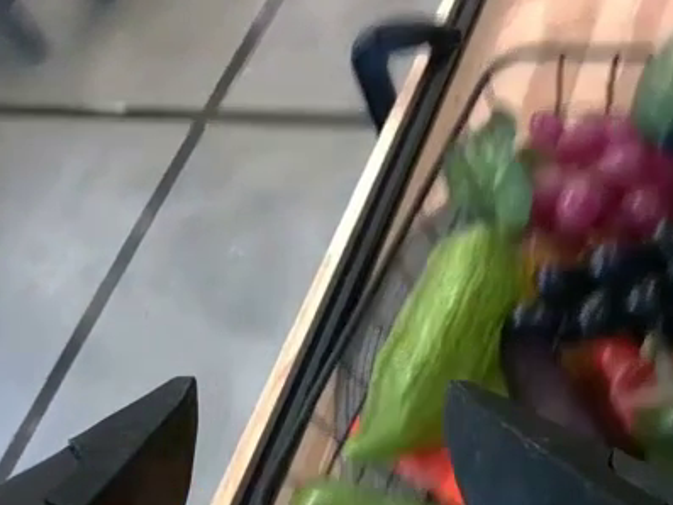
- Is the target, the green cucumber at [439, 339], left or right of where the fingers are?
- Measured against the claw, the green cucumber at [439, 339] lies right.
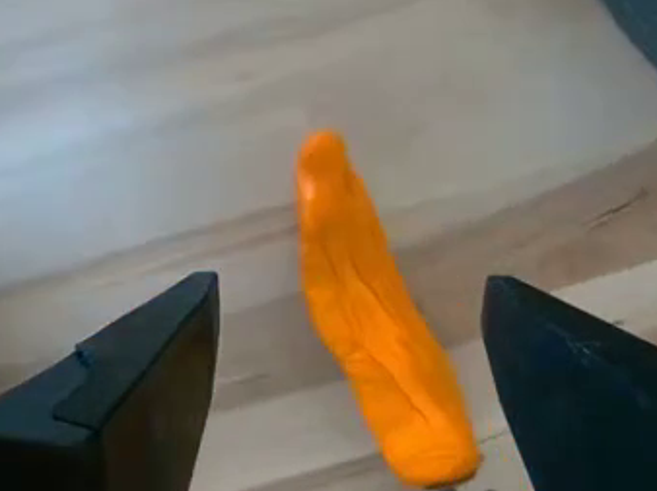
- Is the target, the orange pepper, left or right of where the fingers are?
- Measured against the claw, the orange pepper lies right.
